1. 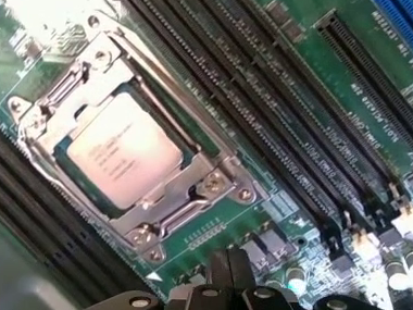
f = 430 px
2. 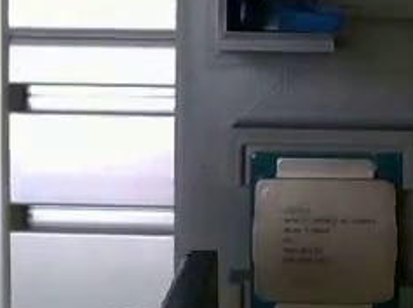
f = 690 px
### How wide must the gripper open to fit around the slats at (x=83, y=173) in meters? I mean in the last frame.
Roughly 0.029 metres.

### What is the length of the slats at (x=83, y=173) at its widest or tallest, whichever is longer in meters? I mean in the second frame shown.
Looks like 0.053 metres.

